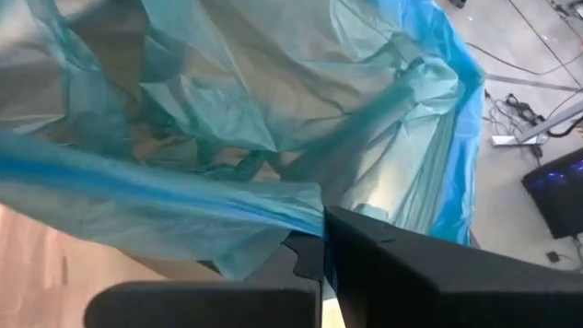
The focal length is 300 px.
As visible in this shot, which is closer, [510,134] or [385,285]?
[385,285]

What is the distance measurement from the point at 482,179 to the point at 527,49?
8.486 ft

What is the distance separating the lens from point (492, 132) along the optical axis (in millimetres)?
2347

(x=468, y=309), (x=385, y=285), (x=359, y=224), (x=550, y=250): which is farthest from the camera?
(x=550, y=250)

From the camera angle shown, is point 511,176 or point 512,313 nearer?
point 512,313

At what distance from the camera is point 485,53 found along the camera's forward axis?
299.7 centimetres

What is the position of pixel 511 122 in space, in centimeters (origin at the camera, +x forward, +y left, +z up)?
(256.0, -192.6, 36.6)

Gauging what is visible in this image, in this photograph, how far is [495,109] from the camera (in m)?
2.544

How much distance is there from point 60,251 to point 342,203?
0.321 meters

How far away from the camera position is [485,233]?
5.762 feet

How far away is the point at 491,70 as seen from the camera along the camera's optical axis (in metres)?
2.873

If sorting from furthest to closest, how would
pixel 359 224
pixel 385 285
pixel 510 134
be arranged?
pixel 510 134
pixel 359 224
pixel 385 285

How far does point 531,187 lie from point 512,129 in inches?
22.81

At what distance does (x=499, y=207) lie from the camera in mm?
1935

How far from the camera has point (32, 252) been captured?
0.303 metres

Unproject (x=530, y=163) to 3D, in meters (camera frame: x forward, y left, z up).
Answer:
(2.368, -1.934, 0.003)

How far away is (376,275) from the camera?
0.059m

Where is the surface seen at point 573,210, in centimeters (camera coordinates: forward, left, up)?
(197.3, -190.7, -31.5)

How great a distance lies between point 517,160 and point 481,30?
1.720 m

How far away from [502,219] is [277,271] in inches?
90.39

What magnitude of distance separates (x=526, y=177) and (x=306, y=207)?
2.787m

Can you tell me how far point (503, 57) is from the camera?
310.8cm

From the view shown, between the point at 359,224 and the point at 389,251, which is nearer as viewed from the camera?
the point at 389,251
